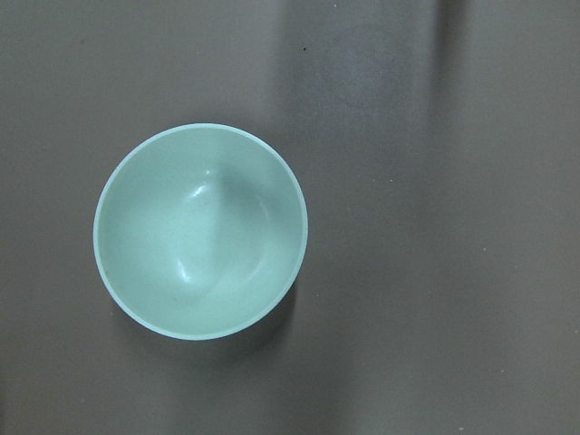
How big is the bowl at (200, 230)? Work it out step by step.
Real size ≈ 13.4 cm
Edge pixels: (200, 124), (200, 339)
Size in the image = 339 - 124 = 215 px
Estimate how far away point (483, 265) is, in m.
0.30
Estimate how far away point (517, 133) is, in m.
0.31
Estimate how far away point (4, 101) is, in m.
0.34
